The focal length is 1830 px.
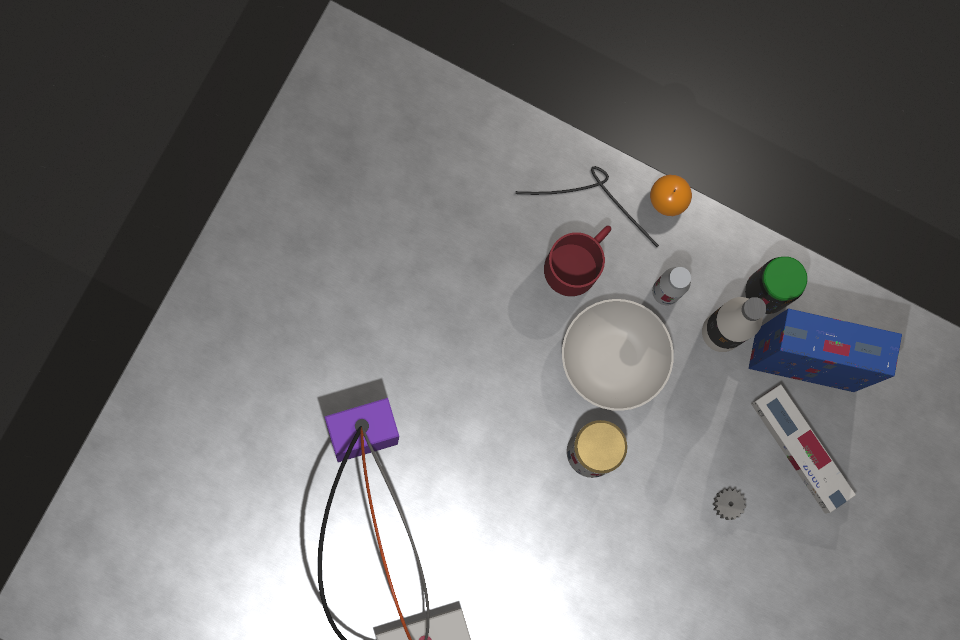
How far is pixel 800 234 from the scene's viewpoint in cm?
349.2

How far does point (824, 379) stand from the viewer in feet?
8.58

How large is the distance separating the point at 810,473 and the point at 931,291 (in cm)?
99.7

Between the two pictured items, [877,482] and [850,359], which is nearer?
[850,359]

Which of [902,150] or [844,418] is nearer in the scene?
[844,418]

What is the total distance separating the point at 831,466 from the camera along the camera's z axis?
103.13 inches

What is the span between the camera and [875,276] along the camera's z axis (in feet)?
11.45

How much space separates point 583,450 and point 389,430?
274 mm

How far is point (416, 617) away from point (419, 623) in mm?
93

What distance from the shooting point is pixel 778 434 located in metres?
2.62

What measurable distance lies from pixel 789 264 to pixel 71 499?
1.07 m

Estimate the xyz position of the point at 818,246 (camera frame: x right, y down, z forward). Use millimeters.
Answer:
(647, -141, 3491)

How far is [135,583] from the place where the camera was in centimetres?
257.0

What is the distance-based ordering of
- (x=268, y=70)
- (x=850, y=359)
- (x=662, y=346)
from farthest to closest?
(x=268, y=70), (x=662, y=346), (x=850, y=359)

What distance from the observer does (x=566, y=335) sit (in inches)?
102.89

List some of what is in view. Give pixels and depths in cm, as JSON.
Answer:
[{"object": "mug", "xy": [575, 262], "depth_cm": 267.1}, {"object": "bowl", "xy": [617, 354], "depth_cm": 265.5}]

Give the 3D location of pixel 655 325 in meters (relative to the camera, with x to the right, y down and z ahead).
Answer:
(0.253, 0.008, 2.635)

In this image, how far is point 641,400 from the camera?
8.580ft
